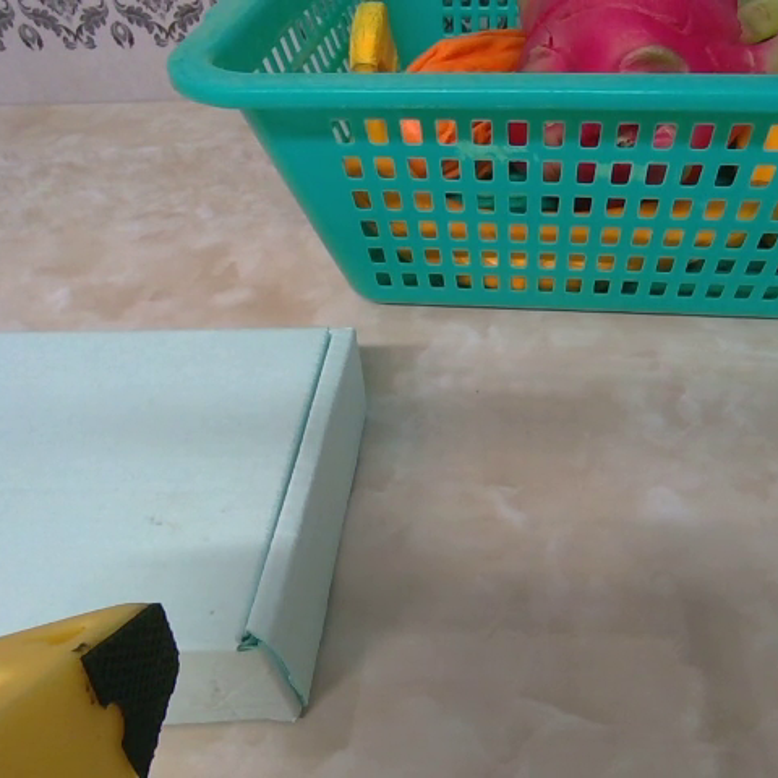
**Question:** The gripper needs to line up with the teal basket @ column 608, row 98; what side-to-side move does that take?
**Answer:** Right 1.3 inches

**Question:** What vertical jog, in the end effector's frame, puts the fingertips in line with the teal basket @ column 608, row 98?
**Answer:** Up 2.8 inches

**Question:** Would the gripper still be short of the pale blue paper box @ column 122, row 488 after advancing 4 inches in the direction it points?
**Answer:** No

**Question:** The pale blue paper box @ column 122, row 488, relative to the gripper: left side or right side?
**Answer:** Left

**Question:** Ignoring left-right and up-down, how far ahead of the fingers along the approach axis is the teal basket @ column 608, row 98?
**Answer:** Approx. 4.4 inches

